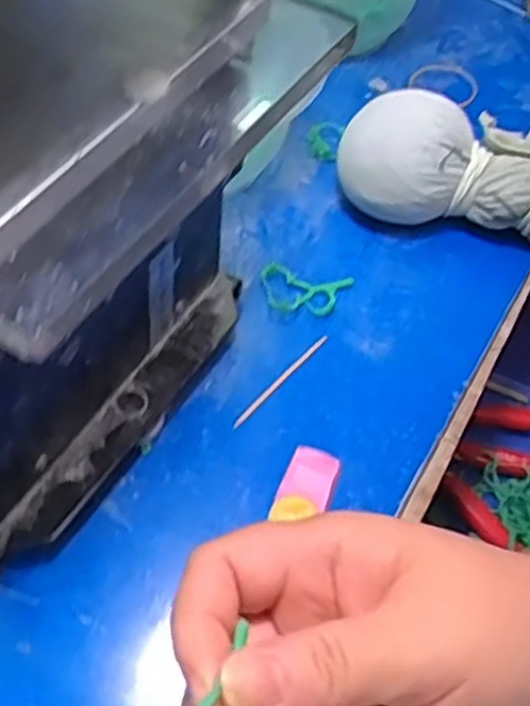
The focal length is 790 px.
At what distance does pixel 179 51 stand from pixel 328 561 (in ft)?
0.452

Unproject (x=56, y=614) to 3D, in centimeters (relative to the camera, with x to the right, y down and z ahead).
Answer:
(-7.1, 8.9, 26.5)

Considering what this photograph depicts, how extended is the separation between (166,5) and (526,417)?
34.6 cm

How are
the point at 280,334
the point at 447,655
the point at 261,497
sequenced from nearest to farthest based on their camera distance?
the point at 447,655
the point at 261,497
the point at 280,334

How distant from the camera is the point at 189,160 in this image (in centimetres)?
17.5

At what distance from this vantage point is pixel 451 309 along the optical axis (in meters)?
0.362

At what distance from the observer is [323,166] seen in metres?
0.406

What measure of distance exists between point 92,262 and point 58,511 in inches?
5.63

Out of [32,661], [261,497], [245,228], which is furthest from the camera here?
[245,228]

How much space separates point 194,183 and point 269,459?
0.156 meters

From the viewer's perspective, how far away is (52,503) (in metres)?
0.274

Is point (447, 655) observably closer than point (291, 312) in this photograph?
Yes

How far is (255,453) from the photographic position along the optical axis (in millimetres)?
308

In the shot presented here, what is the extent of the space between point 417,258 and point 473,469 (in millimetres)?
150

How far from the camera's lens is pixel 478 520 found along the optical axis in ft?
1.467

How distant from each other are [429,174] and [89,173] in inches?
8.40

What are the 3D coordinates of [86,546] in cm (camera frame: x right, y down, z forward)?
(-6.4, 6.9, 27.9)

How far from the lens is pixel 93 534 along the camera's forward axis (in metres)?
0.282

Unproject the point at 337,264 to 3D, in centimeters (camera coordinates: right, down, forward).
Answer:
(3.4, -4.1, 36.9)

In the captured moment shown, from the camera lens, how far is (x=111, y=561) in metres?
0.277

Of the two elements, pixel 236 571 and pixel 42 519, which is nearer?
pixel 236 571

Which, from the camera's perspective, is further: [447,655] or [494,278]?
[494,278]

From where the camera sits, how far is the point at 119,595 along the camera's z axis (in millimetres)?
271
